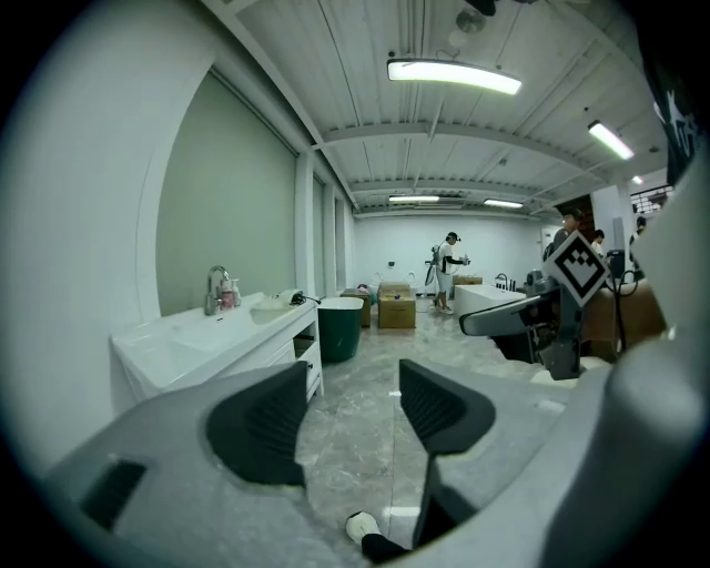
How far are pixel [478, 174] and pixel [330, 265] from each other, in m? approx 3.653 metres
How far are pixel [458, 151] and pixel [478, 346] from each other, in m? approx 3.022 metres
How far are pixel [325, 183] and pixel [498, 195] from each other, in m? approx 4.354 metres
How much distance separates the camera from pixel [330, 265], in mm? 3038 millimetres, roughly.
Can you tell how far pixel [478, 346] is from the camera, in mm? Pixel [478, 346] sits about 1761 millimetres away.
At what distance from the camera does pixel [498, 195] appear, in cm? 330.9 centimetres.
